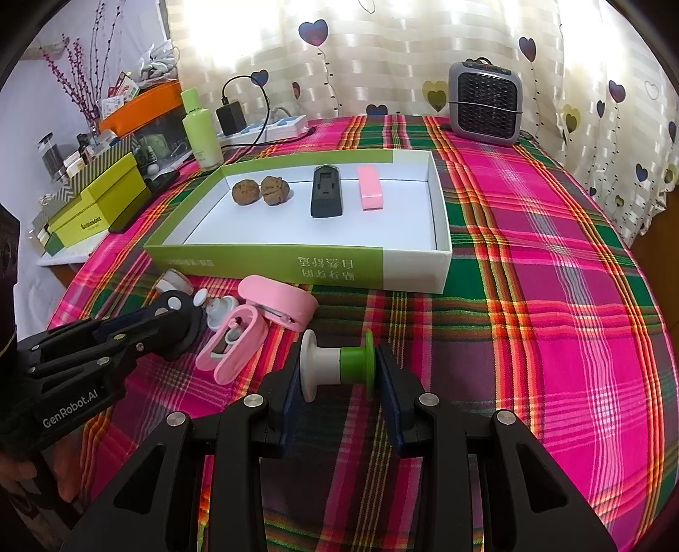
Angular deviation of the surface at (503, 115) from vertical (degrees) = 6
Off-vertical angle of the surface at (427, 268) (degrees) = 1
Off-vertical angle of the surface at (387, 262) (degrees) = 1
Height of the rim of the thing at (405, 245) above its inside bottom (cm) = 3.4
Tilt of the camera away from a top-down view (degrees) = 43
